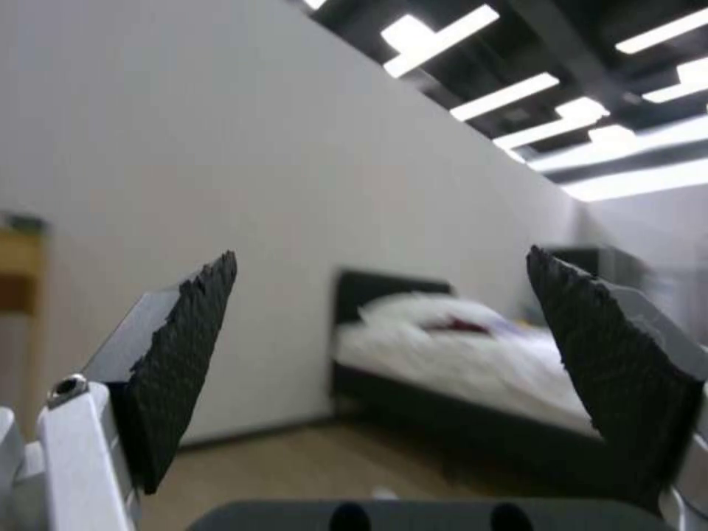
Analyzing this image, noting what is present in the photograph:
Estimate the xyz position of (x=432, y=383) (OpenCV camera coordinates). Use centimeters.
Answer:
(42.0, 46.8, 191.7)

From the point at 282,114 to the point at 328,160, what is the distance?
42.4 centimetres

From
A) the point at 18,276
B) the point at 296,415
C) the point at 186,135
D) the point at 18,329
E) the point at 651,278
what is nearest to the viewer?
the point at 18,276

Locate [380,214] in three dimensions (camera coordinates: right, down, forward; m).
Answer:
(0.216, -0.328, 2.979)

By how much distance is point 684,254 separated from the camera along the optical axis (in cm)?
466.1

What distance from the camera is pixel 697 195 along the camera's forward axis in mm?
4655

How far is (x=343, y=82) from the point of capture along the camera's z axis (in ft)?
8.962

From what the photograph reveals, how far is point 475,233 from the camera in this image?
3923 millimetres

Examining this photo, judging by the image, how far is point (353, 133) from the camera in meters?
2.795

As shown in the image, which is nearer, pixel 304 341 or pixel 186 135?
pixel 186 135

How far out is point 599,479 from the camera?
134.7 centimetres

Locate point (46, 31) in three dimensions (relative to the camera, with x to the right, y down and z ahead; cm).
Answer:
(-136.5, -78.4, 157.5)

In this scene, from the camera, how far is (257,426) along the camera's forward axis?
7.429 feet

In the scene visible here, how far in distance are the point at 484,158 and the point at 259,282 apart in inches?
114.47

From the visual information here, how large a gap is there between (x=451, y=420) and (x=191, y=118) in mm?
1875

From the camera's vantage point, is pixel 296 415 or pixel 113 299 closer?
pixel 113 299

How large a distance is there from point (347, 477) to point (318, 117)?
179.4 centimetres

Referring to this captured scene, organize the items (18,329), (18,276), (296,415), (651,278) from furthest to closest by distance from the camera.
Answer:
(651,278)
(296,415)
(18,329)
(18,276)

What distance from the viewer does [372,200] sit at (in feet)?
9.592

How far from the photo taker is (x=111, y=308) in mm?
1773

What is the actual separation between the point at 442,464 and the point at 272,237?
4.815 feet

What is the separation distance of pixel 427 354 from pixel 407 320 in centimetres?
43.7

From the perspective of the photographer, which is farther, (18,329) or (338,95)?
(338,95)
